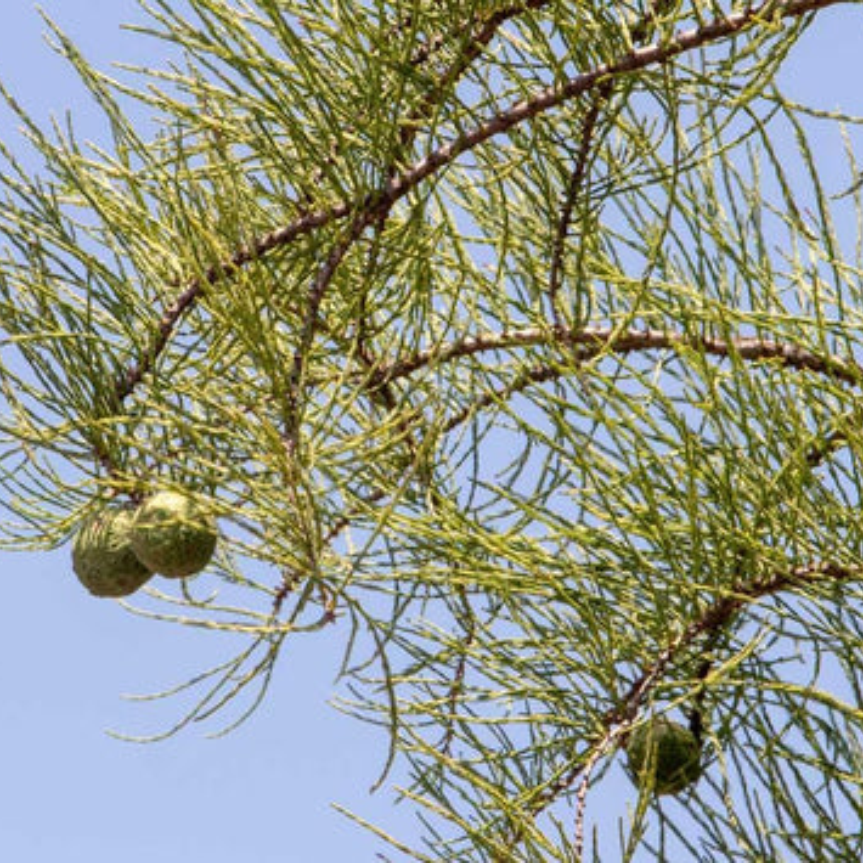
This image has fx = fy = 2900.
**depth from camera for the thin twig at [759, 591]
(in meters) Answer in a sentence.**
The depth of the thin twig at [759, 591] is 0.858 meters.

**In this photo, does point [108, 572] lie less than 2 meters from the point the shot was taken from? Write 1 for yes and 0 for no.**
1

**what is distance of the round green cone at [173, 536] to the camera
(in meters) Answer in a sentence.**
The round green cone at [173, 536] is at a depth of 0.824 meters.

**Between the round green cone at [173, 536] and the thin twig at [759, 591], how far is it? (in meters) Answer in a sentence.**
The actual distance between the thin twig at [759, 591] and the round green cone at [173, 536] is close to 0.174 meters.

